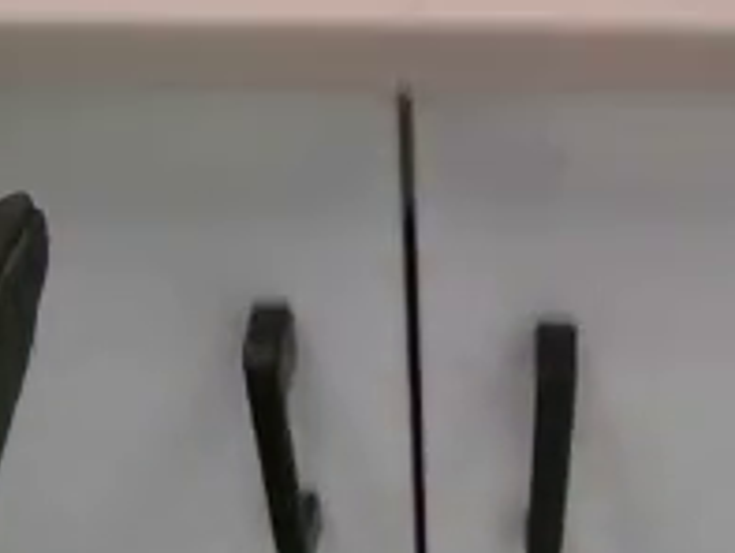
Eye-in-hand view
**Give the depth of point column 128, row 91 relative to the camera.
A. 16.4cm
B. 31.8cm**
B

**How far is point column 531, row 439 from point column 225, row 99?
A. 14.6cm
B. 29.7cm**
A

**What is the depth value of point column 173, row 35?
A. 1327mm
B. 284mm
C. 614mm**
B

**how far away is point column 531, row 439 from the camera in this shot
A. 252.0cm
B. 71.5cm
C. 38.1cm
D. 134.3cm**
C

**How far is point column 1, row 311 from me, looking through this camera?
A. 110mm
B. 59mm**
A

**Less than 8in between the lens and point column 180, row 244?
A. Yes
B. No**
B

